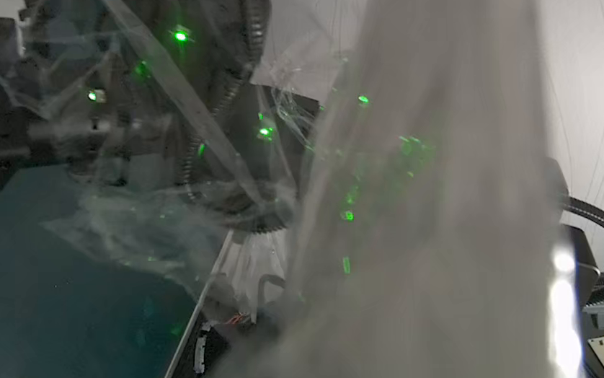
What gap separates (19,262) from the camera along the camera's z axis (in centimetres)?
36.6

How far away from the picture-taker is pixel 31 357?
37.2cm

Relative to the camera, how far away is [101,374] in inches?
17.51

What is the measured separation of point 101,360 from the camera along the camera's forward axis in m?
0.45

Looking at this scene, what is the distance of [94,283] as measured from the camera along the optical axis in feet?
1.44

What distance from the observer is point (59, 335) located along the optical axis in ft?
1.31

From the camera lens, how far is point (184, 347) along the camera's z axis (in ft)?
1.87

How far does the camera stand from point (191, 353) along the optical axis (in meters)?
0.58

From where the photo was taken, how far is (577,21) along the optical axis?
0.61 m
